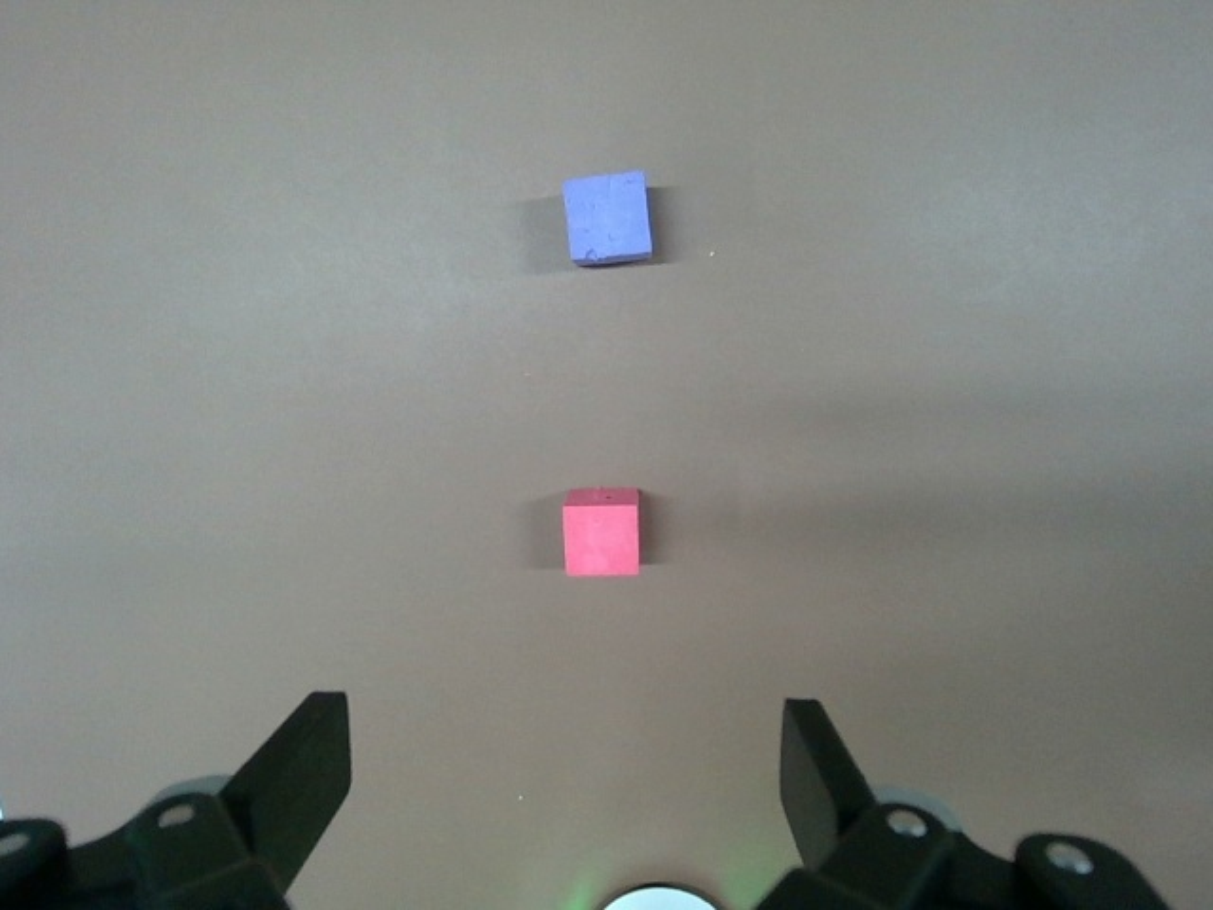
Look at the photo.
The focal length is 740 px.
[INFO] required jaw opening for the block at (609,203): 0.061 m
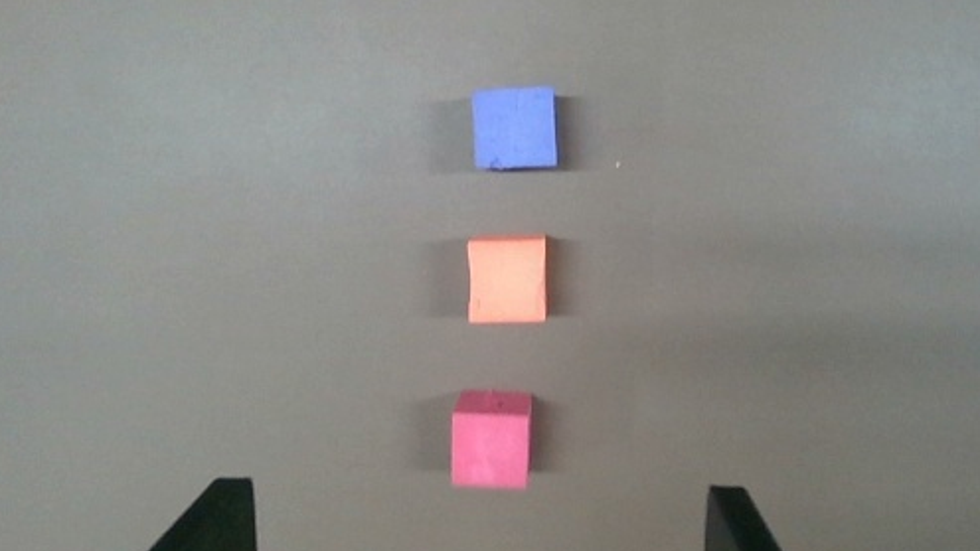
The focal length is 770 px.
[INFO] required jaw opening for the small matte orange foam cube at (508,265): 0.056 m
